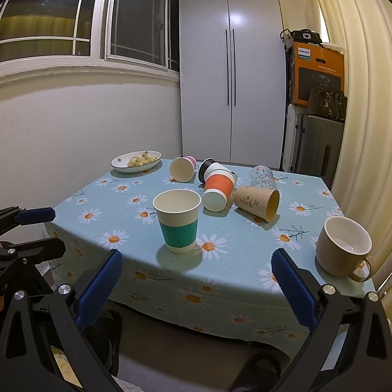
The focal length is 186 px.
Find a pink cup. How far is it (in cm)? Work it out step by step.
Position in the image: (182, 168)
Opposite edges: (182, 157), (182, 182)
Span in pixels = 182 - 157 = 25 px
Real span ≈ 7.5 cm
Depth = focal length · real span / span in pixels = 186 · 7.5 / 25 = 55.8 cm
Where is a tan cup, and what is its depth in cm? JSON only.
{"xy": [257, 201], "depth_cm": 36.1}
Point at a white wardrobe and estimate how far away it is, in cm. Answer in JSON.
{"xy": [232, 82], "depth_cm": 140.8}
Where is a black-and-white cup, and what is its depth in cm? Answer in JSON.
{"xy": [209, 167], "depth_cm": 49.4}
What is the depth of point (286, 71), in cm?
120.1
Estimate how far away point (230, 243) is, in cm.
32.7
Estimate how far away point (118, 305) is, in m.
0.605
